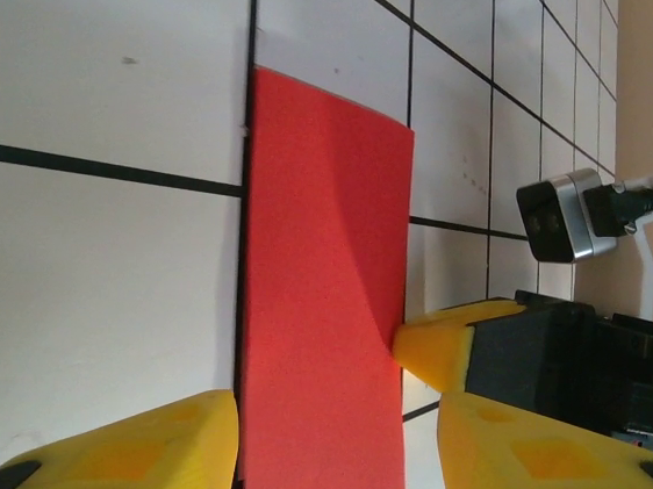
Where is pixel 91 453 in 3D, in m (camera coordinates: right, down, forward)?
(-0.035, 0.031, 0.067)

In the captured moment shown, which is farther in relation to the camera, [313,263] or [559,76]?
[559,76]

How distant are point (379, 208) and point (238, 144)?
80 mm

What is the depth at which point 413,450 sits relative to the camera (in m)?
0.236

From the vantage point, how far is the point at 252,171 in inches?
6.25

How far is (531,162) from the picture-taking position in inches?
14.24

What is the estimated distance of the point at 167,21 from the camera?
5.34 inches

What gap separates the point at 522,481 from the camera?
0.196ft

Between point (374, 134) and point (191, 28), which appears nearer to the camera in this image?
point (191, 28)

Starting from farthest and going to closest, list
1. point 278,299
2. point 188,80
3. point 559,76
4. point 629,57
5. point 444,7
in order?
point 629,57 → point 559,76 → point 444,7 → point 278,299 → point 188,80

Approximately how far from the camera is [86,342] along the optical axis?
4.70 inches

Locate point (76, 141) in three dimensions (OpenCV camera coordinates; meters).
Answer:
(-0.064, -0.026, 0.117)

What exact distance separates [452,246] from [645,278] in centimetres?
9.5

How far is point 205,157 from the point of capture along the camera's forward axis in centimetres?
14.5

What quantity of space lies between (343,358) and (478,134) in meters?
0.177

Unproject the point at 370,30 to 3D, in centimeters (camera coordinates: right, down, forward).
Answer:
(2.0, -9.7, 20.7)

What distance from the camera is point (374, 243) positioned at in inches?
8.21

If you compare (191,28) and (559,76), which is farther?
(559,76)

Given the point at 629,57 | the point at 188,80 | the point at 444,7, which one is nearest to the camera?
the point at 188,80

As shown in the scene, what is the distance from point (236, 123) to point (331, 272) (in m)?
0.069

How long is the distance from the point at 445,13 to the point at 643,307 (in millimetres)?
185

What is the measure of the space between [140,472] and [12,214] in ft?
0.231

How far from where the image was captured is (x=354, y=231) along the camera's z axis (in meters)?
0.199
